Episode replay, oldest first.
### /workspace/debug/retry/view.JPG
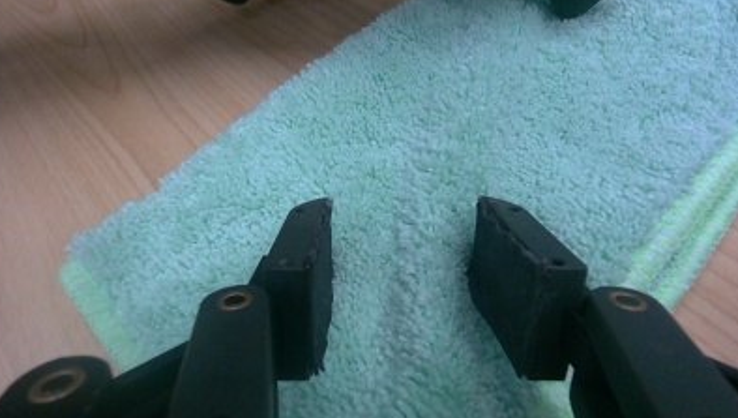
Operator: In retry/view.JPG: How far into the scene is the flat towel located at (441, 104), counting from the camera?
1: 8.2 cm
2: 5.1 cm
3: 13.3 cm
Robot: 3
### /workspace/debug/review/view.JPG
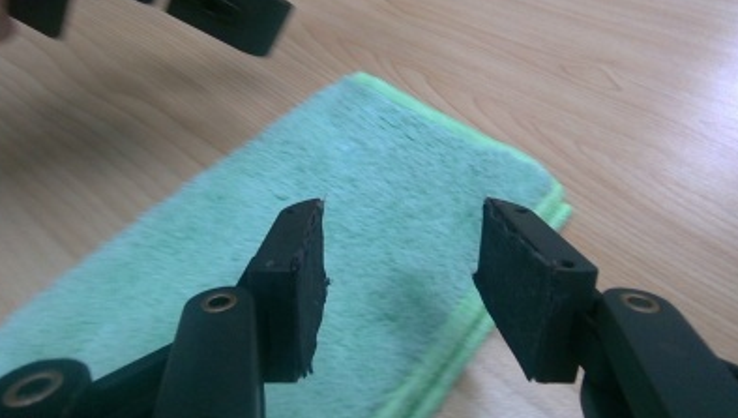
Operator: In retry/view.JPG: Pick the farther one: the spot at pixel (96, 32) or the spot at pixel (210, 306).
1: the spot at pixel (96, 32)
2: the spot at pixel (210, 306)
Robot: 1
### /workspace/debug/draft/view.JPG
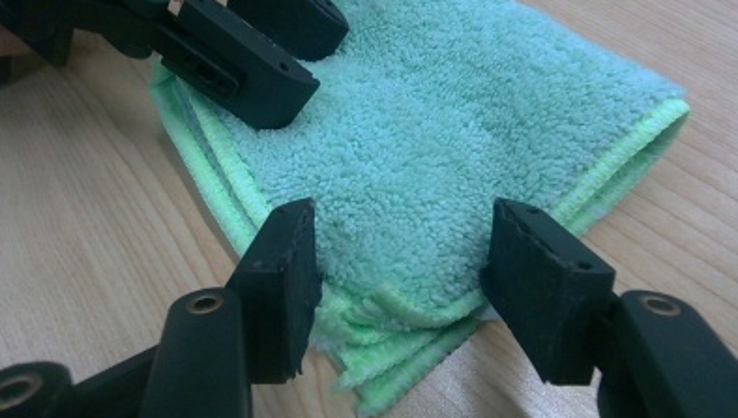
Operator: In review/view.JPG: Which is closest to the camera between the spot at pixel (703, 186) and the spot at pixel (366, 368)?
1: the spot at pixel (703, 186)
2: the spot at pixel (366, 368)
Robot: 2
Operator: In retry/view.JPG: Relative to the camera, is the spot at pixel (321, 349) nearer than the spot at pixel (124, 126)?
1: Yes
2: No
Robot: 1
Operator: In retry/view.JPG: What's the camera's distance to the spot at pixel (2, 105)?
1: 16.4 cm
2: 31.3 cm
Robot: 1
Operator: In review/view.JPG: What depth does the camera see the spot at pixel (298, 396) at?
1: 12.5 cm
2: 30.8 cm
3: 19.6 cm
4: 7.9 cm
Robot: 1
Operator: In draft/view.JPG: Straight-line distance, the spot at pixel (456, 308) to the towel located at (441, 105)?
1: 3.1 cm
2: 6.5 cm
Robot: 2
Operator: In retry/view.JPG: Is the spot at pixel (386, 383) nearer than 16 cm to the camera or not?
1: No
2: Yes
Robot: 2
